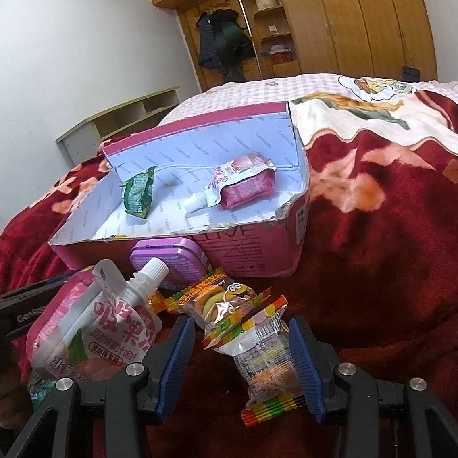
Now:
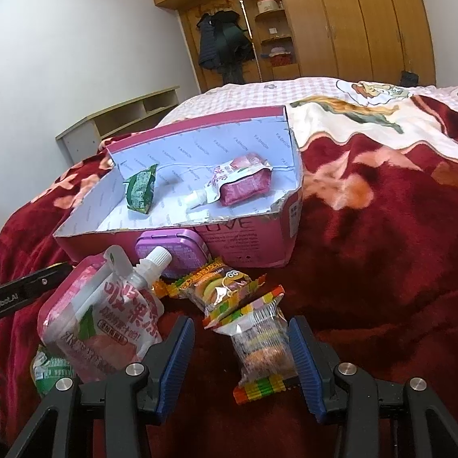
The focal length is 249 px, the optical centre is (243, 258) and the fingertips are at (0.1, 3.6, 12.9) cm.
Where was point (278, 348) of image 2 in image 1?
[286, 367]
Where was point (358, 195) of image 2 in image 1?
[368, 196]
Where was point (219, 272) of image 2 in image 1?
[220, 285]
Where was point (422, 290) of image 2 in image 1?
[440, 301]
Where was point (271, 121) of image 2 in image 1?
[274, 119]
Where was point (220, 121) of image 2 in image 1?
[220, 120]
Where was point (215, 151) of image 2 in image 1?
[215, 151]
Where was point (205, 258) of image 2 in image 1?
[205, 268]
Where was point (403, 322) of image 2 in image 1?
[419, 340]
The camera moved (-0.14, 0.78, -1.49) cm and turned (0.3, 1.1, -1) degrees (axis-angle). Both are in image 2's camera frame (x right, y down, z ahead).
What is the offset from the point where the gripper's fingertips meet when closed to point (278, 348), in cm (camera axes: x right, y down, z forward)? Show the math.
In image 1: (286, 367)
Lens distortion: too large to triangulate
Estimated depth ≈ 12.6 cm
Right of the camera ≈ 1.9 cm
Down from the camera ≈ 4.8 cm
From the fingertips = (right, down, depth) - fingertips = (1.9, 4.8, 12.6) - (0.1, 3.6, 12.9) = (1.8, 1.2, -0.3) cm
Between the fingers? maybe
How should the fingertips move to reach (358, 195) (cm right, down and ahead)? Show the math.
In image 1: (368, 196)
Lens distortion: too large to triangulate
Estimated depth ≈ 21.0 cm
Right of the camera ≈ 10.8 cm
Down from the camera ≈ -5.9 cm
From the fingertips = (right, down, depth) - fingertips = (10.8, -5.9, 21.0) - (0.1, 3.6, 12.9) = (10.7, -9.5, 8.1) cm
Between the fingers? no
